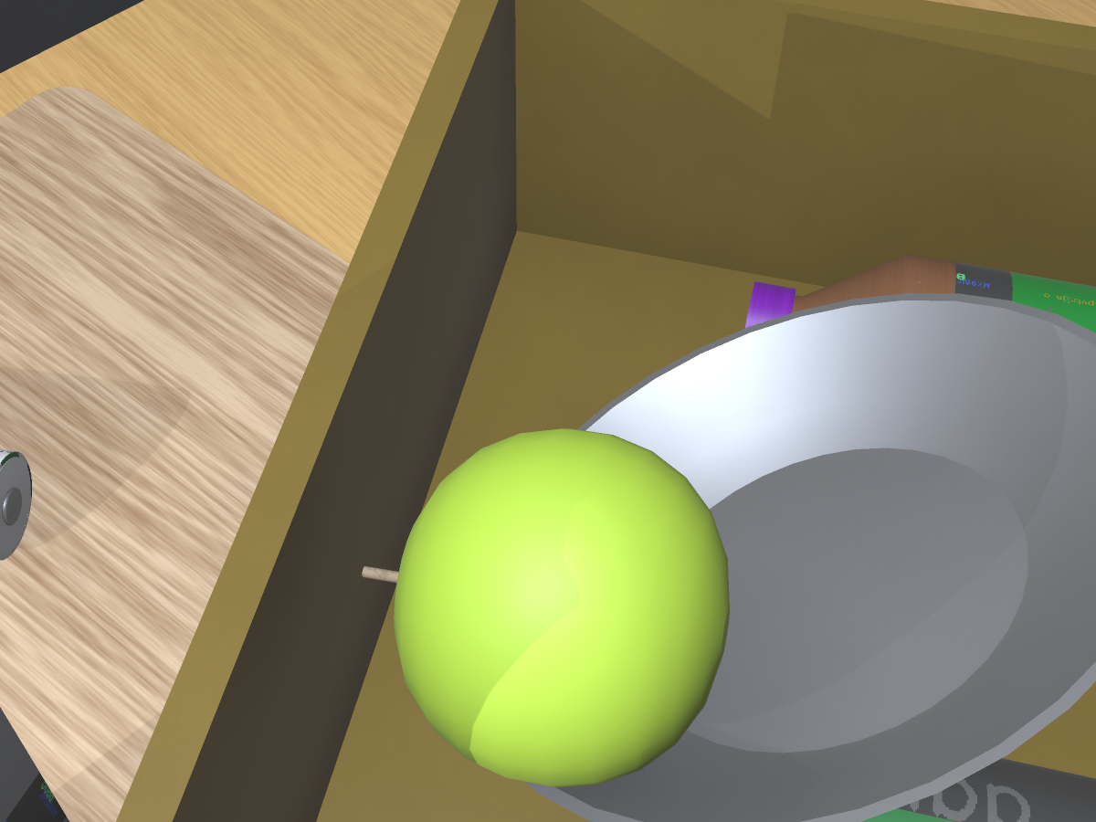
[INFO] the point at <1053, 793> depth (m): 0.356
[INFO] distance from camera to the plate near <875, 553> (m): 0.375
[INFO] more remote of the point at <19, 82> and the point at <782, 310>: point at <19, 82>
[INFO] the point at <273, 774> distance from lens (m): 0.372
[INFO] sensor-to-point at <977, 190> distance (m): 0.493
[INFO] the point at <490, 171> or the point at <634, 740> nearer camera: point at <634, 740>
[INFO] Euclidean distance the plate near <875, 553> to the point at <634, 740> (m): 0.098
